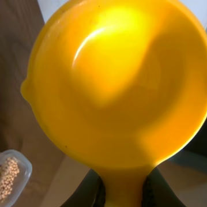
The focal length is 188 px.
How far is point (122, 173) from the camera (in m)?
0.074
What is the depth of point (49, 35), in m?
0.074
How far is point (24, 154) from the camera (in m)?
0.572
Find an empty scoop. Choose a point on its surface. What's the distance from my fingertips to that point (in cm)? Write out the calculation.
Where the fingertips would meet: pixel (124, 170), depth: about 9.5 cm
Empty scoop: pixel (122, 81), depth: about 9.1 cm
Ahead = object depth - fingertip depth = 9.1 - 9.5 = -0.4 cm
Right of the fingertips: about -0.1 cm
Down from the fingertips: about -4.5 cm
Distance = sqrt(ahead^2 + right^2 + down^2) = sqrt((-0.4)^2 + (-0.1)^2 + (-4.5)^2) = 4.5 cm
